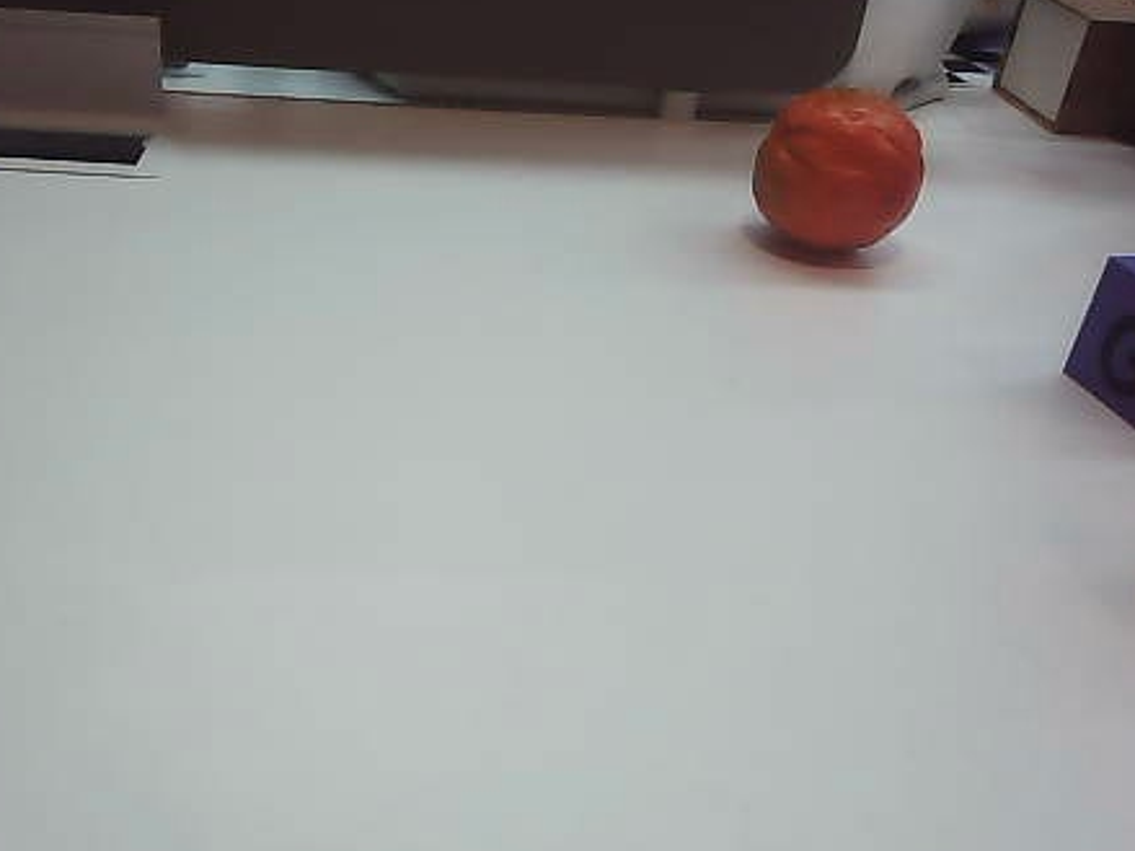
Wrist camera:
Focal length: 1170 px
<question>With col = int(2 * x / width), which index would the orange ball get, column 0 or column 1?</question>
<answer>Column 1</answer>
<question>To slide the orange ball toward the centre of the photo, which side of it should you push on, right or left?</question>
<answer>Right</answer>
